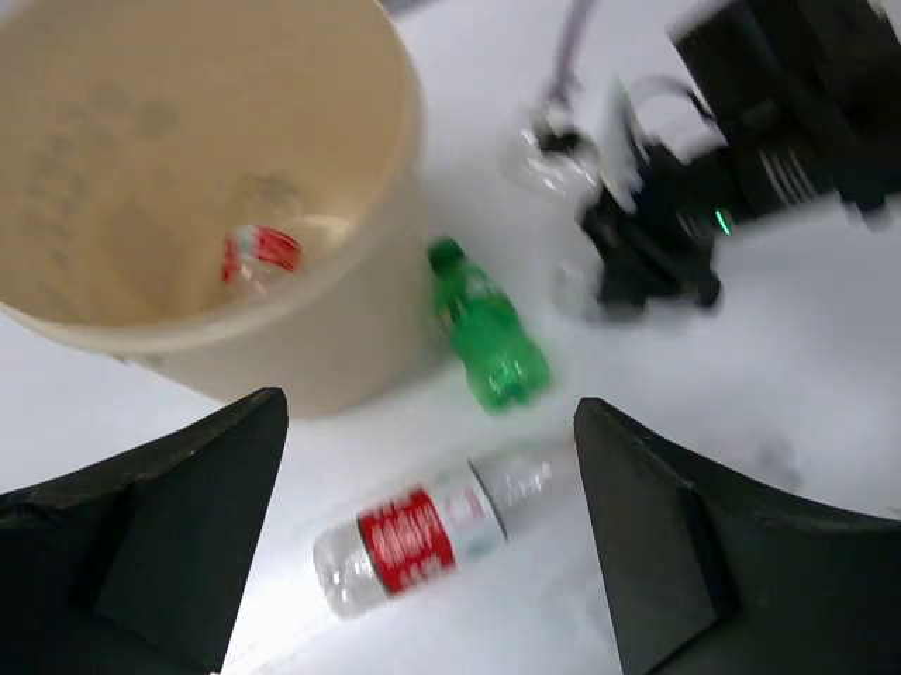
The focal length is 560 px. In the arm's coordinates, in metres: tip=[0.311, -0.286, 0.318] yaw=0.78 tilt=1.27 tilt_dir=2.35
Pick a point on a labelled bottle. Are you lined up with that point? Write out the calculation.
Labelled bottle: pixel (452, 519)
Where the gripper would land, going straight down: (444, 502)
Gap right in the picture ≈ 0.007 m
Gap up in the picture ≈ -0.011 m
Picture right, in the arm's axes = (cos(yaw), sin(yaw)) = (cos(0.78), sin(0.78)) = (0.711, 0.703)
Picture up, in the arm's axes = (-sin(yaw), cos(yaw)) = (-0.703, 0.711)
Move = gap right × picture right + gap up × picture up = 0.007 × (0.711, 0.703) + (-0.011) × (-0.703, 0.711) = (0.013, -0.003) m
New position = tip + move = (0.311, -0.286) + (0.013, -0.003) = (0.324, -0.289) m
Length of the move = √(0.013² + (-0.003)²) = 0.013 m
Lined up (within 0.02 m)? 0.013 < 0.02, so yes
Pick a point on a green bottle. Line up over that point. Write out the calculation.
Green bottle: pixel (508, 371)
Where the gripper would land, going straight down: (444, 502)
Gap right in the picture ≈ 0.048 m
Gap up in the picture ≈ 0.094 m
Picture right, in the arm's axes = (cos(yaw), sin(yaw)) = (cos(0.78), sin(0.78)) = (0.711, 0.703)
Picture up, in the arm's axes = (-sin(yaw), cos(yaw)) = (-0.703, 0.711)
Move = gap right × picture right + gap up × picture up = 0.048 × (0.711, 0.703) + 0.094 × (-0.703, 0.711) = (-0.032, 0.101) m
New position = tip + move = (0.311, -0.286) + (-0.032, 0.101) = (0.279, -0.185) m
Length of the move = √((-0.032)² + 0.101²) = 0.106 m
Lined up before the move (within 0.02 m)? 0.106 ≥ 0.02, so no
